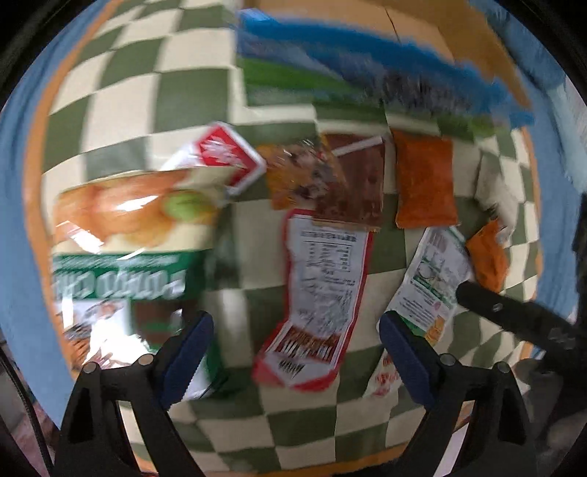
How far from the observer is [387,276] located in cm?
22.3

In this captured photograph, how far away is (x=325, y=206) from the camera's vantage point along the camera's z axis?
0.681ft

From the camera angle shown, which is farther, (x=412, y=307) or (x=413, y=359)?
(x=412, y=307)

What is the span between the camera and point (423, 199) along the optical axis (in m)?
0.212

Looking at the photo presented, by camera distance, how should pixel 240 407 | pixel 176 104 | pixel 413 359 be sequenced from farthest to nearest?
pixel 240 407, pixel 176 104, pixel 413 359

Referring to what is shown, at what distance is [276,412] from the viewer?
218 mm

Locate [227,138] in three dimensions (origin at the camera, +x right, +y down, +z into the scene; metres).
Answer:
(-0.065, -0.106, 0.191)

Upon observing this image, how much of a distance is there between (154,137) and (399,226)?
0.892 feet

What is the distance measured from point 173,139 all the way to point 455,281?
36.3 cm

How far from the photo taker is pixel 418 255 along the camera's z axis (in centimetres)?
22.6

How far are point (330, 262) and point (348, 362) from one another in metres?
0.115

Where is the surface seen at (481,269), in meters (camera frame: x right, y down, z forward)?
(0.242, 0.026, 0.218)

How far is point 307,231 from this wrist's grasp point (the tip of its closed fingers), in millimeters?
94

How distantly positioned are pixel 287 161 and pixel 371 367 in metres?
0.241

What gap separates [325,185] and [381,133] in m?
0.093

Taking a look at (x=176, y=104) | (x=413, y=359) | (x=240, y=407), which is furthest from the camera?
(x=240, y=407)

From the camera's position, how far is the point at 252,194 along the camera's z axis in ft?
0.659

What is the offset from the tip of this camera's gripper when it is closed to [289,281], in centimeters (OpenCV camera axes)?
(-0.6, -0.5, 8.0)

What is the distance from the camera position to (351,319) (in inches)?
8.58

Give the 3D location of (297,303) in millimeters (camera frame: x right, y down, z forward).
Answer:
(2, 52, 212)

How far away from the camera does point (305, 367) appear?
8.28 inches

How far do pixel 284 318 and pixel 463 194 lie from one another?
0.270m

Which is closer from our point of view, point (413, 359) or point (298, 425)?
point (413, 359)

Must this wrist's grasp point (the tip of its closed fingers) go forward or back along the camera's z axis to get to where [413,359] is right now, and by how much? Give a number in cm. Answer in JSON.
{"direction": "back", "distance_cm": 4.8}

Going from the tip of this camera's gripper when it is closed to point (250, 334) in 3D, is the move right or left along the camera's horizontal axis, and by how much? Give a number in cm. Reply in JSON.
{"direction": "left", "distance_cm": 4.5}

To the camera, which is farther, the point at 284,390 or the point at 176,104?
the point at 284,390

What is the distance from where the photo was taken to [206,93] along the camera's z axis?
182mm
